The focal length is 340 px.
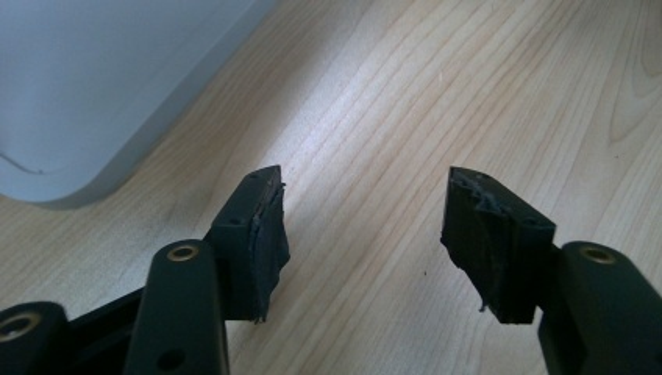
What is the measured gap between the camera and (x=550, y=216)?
5.45 inches

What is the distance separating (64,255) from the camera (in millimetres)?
115

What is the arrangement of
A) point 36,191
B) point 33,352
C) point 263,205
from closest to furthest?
point 33,352
point 263,205
point 36,191

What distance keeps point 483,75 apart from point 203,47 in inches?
4.74

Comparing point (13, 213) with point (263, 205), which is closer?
point (263, 205)

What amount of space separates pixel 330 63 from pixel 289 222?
71mm

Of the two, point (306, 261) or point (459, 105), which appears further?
point (459, 105)

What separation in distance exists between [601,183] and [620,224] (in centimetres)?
1.8

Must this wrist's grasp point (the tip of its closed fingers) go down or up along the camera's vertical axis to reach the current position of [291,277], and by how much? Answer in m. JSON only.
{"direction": "down", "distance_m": 0.030}

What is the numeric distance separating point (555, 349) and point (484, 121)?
10.4 cm

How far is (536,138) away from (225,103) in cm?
13.3

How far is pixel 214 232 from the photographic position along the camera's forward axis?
0.234 feet

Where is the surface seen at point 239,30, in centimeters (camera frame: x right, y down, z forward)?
(-3.8, -6.5, 14.0)

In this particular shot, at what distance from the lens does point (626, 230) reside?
14.1cm

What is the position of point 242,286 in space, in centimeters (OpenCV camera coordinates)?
(-1.9, 2.1, 7.3)

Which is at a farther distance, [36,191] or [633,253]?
[633,253]

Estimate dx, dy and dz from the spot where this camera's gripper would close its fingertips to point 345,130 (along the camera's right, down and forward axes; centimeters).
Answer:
(-0.4, -2.5, 2.7)

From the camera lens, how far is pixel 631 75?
0.535 feet

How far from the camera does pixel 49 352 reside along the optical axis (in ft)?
0.163

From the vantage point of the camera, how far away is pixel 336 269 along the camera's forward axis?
0.405 feet

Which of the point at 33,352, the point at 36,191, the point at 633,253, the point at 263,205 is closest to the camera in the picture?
the point at 33,352

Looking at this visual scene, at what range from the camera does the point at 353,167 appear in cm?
13.4

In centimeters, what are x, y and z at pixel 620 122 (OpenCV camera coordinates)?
(13.4, -3.0, 15.5)

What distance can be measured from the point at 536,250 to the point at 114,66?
0.149 metres

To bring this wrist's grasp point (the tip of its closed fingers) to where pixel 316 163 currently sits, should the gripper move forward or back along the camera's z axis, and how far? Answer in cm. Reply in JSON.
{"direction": "forward", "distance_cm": 2.2}

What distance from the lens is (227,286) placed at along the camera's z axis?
0.074m

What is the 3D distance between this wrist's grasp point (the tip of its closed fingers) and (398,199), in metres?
0.027
